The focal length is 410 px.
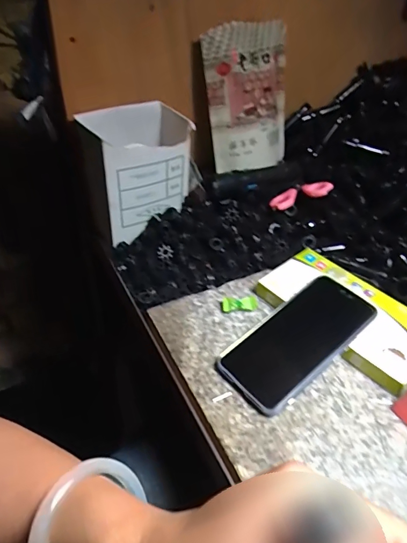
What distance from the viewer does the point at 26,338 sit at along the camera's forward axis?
1.262 meters

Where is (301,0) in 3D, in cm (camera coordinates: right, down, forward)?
(14.3, -39.5, 60.2)

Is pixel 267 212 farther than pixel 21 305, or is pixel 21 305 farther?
pixel 21 305

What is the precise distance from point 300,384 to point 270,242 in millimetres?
219

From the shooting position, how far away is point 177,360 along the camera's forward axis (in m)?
0.401

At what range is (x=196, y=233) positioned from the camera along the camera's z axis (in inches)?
21.51

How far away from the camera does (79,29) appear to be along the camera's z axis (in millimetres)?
428

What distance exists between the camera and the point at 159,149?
0.504 meters

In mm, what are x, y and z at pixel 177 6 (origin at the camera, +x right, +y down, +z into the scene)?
(-32, -331, 515)

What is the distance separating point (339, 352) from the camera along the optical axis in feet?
1.270

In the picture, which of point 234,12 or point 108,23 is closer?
point 108,23

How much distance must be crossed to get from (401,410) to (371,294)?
131 mm

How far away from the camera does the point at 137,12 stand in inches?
18.46

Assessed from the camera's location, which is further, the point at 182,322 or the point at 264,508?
the point at 182,322

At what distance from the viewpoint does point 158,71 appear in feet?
2.126

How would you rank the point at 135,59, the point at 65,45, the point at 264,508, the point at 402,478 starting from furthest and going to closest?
the point at 135,59 → the point at 65,45 → the point at 402,478 → the point at 264,508

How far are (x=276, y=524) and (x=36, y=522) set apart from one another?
125mm

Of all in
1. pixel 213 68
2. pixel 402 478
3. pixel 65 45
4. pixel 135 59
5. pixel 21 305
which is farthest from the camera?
pixel 21 305

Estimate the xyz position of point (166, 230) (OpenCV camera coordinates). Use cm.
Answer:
(-4.8, -5.3, 53.5)

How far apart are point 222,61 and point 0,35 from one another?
55.4 cm

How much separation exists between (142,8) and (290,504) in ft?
1.677

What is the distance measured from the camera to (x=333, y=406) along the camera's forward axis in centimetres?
37.0

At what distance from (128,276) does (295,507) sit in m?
0.391
